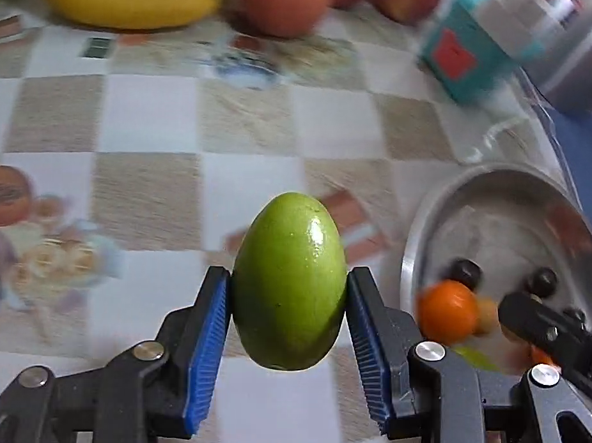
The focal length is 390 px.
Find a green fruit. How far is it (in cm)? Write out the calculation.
Position in the image: (289, 281)
Endpoints: (232, 278), (346, 284)
Apparent size = √((346 − 232)² + (284 − 278)²) = 114 px
Physical size ≈ 3.2 cm
Depth = focal length × physical size ÷ apparent size = 390 × 3.2 ÷ 114 = 10.9 cm
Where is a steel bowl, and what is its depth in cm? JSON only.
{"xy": [498, 215], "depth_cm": 28.2}
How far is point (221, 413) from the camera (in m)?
0.18
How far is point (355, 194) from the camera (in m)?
0.26
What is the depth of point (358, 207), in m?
0.25
